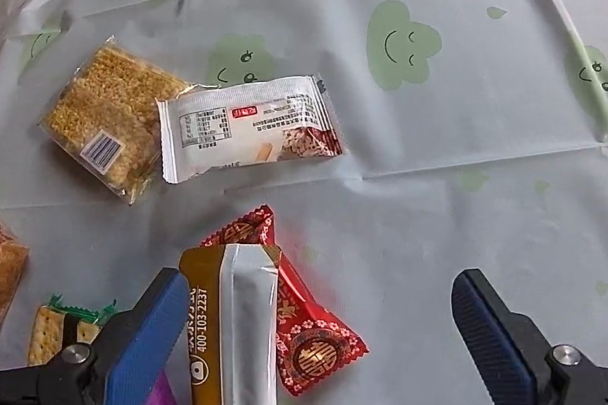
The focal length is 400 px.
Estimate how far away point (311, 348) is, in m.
0.147
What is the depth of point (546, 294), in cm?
15.0
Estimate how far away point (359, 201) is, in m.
0.186
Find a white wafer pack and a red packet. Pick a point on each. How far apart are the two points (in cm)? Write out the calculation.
White wafer pack: pixel (262, 121), depth ≈ 19.5 cm
Red packet: pixel (319, 345), depth ≈ 14.8 cm
Difference across the image ≈ 9.8 cm
Depth difference = 19.5 − 14.8 = 4.7 cm
Straight-line distance = √(difference across the image² + depth difference²) = √(9.8² + 4.7²) = 10.9 cm
